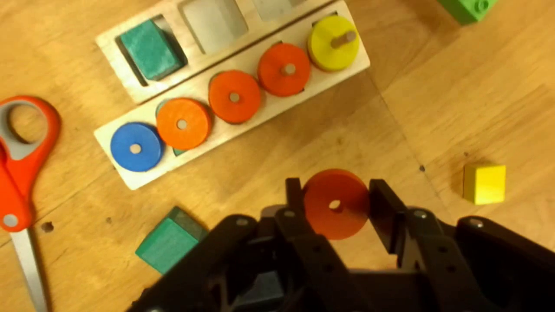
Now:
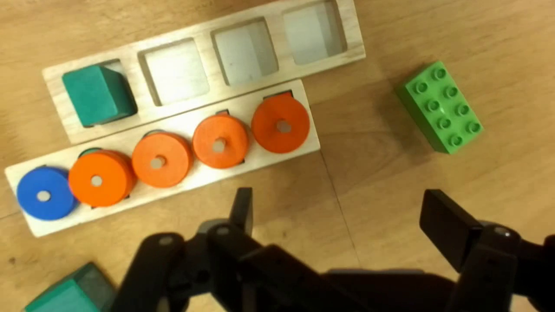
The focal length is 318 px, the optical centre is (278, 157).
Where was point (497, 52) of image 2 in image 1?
out of view
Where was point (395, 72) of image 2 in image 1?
out of view
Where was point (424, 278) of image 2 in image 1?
on the gripper
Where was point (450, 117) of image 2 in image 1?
out of view
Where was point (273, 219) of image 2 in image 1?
[327, 127]
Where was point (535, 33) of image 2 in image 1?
out of view
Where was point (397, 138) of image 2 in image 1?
[426, 22]
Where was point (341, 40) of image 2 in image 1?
out of view
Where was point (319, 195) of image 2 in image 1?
[365, 95]
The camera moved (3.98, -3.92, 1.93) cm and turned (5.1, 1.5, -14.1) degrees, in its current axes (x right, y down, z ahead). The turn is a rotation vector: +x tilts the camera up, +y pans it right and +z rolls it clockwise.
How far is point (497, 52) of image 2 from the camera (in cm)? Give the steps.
Same point in image 1: out of view, so can't triangulate
Estimated depth ≈ 24.4 cm
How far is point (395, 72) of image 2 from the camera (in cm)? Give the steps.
Same point in image 1: out of view, so can't triangulate
Estimated depth ≈ 24.0 cm
